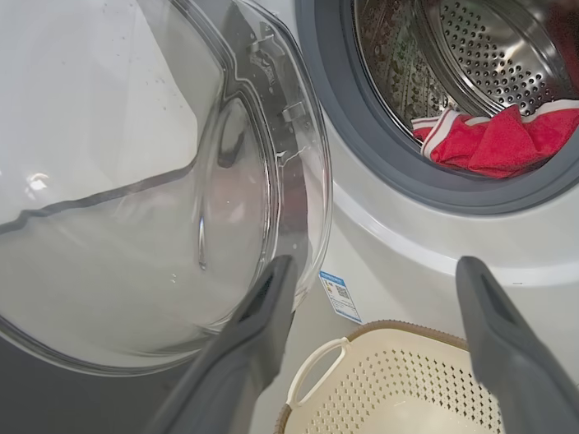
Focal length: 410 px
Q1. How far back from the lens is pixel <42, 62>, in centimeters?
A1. Pixel <42, 62> sits about 21.8 cm away.

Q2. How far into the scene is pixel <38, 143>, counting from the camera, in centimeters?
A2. 21.4 cm.

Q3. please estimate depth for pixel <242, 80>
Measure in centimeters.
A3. It's roughly 28.3 cm from the lens.

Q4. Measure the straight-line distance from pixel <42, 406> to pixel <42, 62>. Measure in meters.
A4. Approximately 0.166 m.

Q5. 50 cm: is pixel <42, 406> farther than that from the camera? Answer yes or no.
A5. No.

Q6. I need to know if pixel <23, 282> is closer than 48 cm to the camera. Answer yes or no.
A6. Yes.

